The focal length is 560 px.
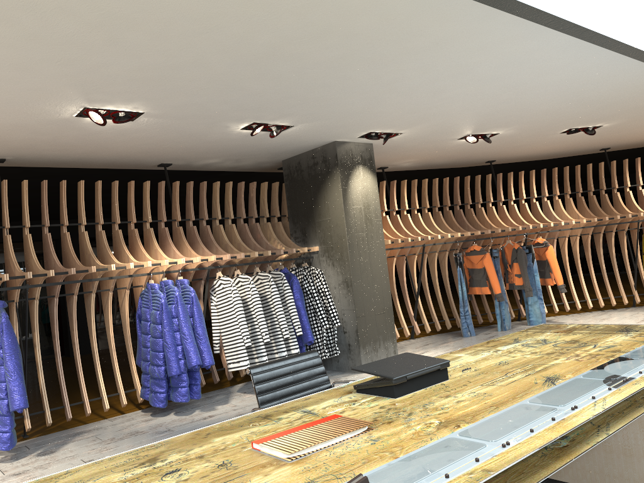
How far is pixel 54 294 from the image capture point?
564cm

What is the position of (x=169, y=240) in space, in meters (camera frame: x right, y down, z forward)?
(-1.77, 0.10, 6.48)

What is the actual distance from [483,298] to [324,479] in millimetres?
8157

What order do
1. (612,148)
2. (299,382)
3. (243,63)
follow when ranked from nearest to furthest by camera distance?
1. (299,382)
2. (243,63)
3. (612,148)

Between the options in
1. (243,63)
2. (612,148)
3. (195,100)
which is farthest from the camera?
(612,148)

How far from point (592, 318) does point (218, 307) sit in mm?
5940

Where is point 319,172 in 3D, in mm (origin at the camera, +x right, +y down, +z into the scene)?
(-35, -740, 6957)

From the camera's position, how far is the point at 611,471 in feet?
8.88

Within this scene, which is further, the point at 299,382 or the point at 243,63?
the point at 243,63

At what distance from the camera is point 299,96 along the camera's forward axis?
479 cm

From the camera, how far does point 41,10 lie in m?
2.85

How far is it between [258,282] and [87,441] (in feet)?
7.89

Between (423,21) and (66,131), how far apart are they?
3326 mm

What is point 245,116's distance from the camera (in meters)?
5.22

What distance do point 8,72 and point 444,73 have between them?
322cm

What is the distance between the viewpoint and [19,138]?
16.6 feet

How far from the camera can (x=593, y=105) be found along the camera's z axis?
640cm

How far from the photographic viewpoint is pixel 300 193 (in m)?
7.27

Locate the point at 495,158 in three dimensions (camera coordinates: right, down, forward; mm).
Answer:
(2982, -1254, 9562)

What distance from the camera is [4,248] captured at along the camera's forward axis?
18.4ft

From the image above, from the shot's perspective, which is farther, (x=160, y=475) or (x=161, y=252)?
(x=161, y=252)

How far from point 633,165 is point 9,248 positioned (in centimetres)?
1402
